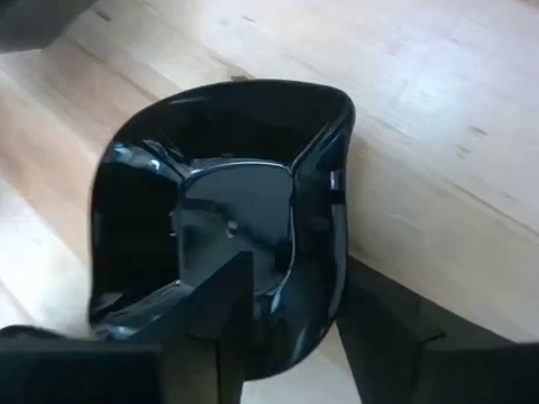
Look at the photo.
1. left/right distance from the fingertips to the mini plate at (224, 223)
left by 1.9cm
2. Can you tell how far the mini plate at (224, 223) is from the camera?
about 10.0cm
